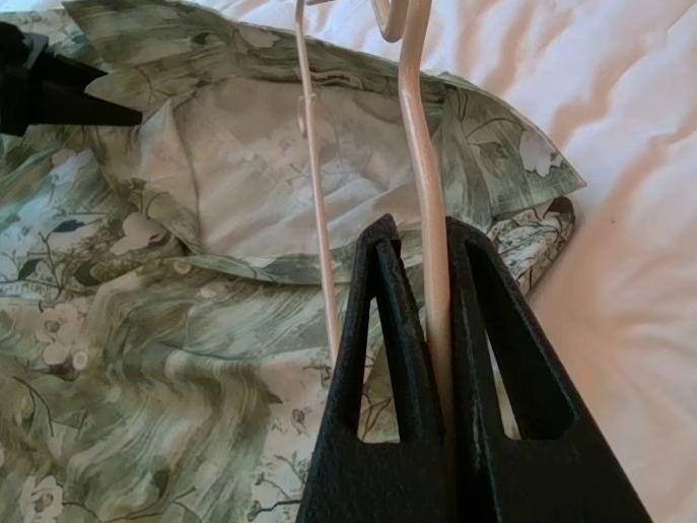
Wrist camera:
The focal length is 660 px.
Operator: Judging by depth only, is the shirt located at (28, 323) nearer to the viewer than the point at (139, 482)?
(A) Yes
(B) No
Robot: B
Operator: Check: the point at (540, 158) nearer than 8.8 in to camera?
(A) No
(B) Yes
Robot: A
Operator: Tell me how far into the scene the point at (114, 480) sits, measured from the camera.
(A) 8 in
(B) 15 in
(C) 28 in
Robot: B
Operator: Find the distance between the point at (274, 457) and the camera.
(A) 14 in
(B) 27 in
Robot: A
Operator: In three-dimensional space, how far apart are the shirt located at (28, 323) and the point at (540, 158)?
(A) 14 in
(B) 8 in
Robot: A
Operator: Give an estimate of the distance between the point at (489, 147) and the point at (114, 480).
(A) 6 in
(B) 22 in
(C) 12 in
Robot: C
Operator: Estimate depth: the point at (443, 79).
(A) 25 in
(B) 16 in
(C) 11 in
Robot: B
